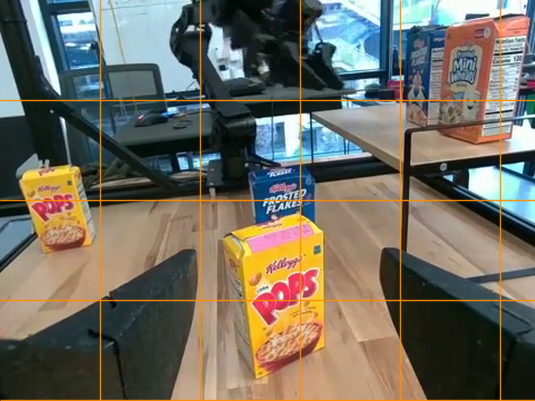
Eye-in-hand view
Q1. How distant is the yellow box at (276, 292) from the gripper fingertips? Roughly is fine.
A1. approx. 19 cm

